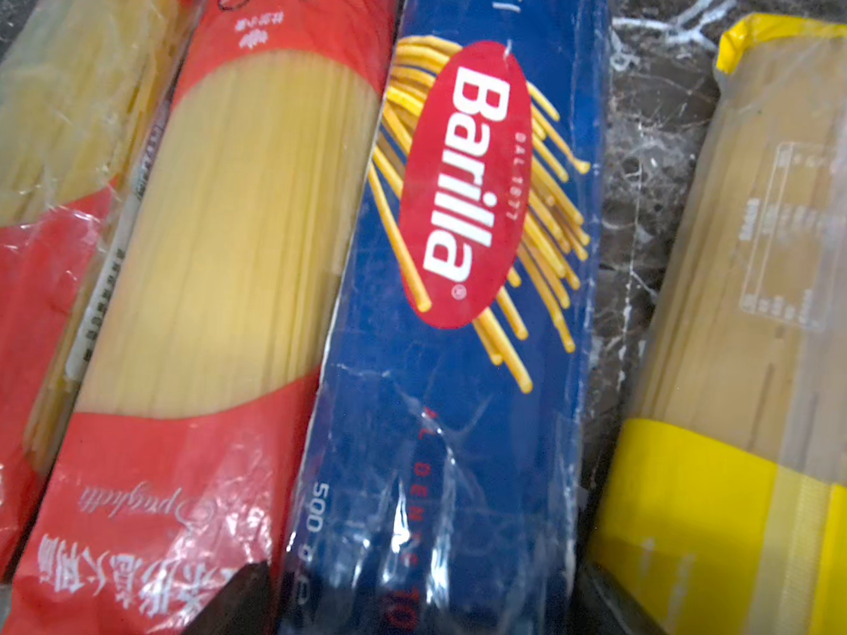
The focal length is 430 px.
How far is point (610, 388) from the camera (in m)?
0.133
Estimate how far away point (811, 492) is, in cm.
9.4
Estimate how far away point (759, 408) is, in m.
0.102
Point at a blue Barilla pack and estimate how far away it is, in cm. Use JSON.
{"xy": [449, 377], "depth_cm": 9.4}
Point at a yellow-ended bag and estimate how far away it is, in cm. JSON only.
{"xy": [803, 475], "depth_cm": 9.5}
